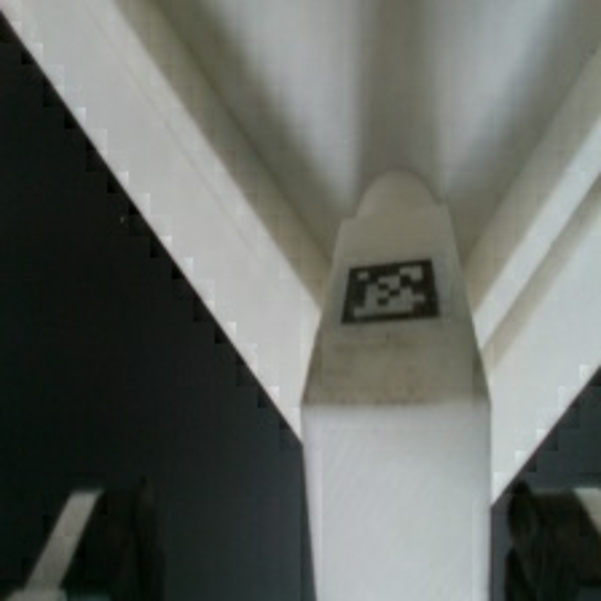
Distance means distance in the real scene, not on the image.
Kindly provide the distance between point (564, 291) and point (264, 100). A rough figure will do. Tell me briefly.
Roughly 0.10 m.
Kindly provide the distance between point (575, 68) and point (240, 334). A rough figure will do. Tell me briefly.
Roughly 0.12 m.
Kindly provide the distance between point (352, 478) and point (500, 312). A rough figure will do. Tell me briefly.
Roughly 0.08 m.
